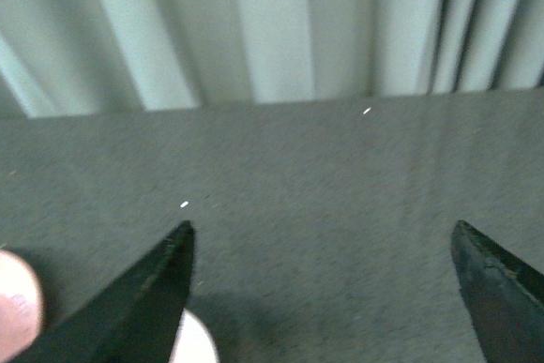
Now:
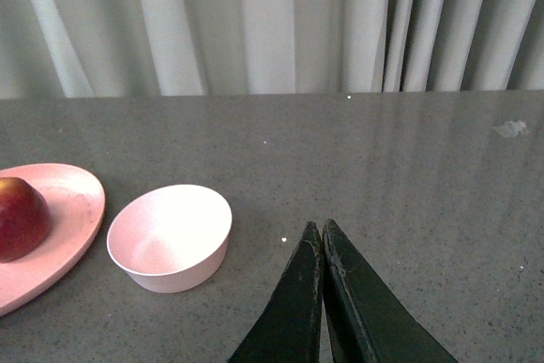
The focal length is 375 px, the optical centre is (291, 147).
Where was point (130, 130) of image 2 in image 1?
[101, 155]
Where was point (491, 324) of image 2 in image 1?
out of view
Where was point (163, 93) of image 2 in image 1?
[145, 108]
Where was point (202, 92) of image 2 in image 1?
[192, 104]
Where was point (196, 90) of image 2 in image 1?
[185, 102]
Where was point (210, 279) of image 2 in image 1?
out of view
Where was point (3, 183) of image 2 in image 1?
out of view
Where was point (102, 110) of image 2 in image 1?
[71, 126]
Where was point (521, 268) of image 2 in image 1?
out of view
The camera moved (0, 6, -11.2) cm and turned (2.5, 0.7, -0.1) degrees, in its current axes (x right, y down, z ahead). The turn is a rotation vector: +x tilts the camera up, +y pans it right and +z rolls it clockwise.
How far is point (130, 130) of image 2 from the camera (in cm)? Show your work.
Match in image 1: (101, 155)
Lens distortion: small
With the camera's turn undone = (101, 155) rotated by (-2.5, -0.7, 0.1) degrees = (95, 171)
Disparity in y = 171 - 130 = 41 px
Pixels from centre = 171 - 147 = 24 px
Depth = (focal length * move down - pixels from centre * move ahead) / disparity = (375 * 6 - 24 * (-11.2)) / 41 = (2250 - (-268.8)) / 41 = 2518.8 / 41 = 61.4 cm
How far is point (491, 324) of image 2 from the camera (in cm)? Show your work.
Match in image 1: out of view, so can't triangulate
Estimated depth ~ 32.2 cm
